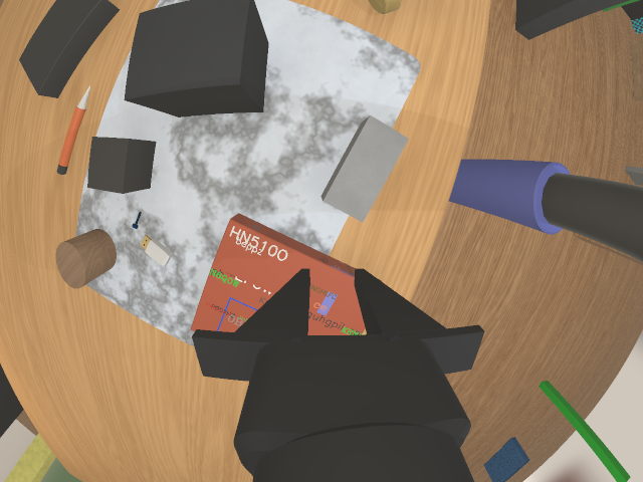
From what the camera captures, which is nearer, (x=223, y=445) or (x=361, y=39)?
(x=361, y=39)

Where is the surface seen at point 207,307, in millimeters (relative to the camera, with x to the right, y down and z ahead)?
(-111, 65, 244)

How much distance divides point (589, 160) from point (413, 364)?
1.855 m

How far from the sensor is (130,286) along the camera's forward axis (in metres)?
0.268

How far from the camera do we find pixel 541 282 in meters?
1.169

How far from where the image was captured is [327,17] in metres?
0.204

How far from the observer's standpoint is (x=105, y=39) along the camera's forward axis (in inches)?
7.33

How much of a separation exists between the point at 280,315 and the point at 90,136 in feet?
1.023

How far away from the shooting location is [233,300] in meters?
0.243

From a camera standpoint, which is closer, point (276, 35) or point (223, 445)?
point (276, 35)

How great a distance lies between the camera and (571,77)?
86.0cm

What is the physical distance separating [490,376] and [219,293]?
1.772 meters

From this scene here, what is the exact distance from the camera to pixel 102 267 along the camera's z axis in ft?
0.765

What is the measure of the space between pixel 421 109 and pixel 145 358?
453 mm

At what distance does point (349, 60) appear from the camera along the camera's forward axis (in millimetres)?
218

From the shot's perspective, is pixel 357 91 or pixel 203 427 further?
pixel 203 427

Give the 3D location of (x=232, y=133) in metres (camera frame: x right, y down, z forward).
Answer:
(-0.083, -0.101, 0.232)
